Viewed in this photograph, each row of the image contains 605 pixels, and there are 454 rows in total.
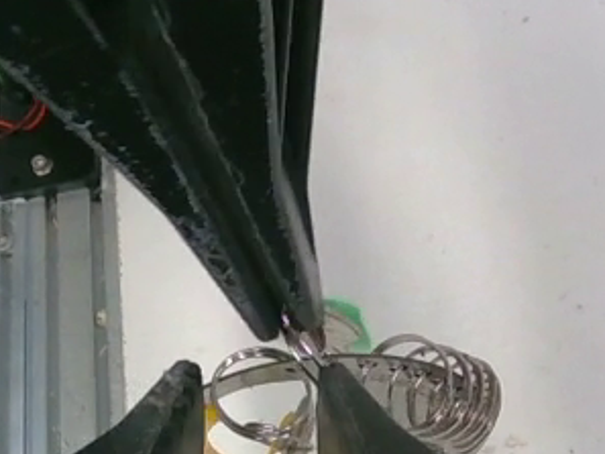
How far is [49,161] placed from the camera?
507mm

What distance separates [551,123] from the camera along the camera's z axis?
0.478 meters

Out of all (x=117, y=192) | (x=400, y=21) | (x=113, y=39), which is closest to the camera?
(x=113, y=39)

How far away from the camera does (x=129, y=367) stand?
0.443 metres

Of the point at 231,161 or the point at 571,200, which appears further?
the point at 571,200

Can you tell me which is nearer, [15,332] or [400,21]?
[15,332]

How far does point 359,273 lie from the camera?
1.480 ft

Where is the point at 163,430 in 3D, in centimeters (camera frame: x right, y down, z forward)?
(-1.9, 2.7, 10.4)

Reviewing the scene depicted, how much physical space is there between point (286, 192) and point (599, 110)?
385 mm

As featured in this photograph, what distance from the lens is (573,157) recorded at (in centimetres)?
46.6

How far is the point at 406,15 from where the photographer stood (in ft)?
1.739

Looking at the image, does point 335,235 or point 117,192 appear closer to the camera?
point 335,235

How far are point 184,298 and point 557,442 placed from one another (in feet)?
0.710

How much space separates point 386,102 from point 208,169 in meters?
0.383

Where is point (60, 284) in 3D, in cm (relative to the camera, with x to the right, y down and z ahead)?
(-14.8, 3.5, 47.6)

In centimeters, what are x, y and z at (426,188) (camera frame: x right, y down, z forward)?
(7.2, -2.2, 47.0)

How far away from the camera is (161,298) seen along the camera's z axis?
460 millimetres

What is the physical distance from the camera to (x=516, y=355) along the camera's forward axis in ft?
1.372

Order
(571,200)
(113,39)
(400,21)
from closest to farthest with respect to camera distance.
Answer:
(113,39)
(571,200)
(400,21)

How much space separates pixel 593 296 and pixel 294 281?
1.056ft

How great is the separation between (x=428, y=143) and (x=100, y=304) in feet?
0.716

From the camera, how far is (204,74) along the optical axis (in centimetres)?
11.6

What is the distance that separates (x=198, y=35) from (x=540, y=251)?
36.4 centimetres
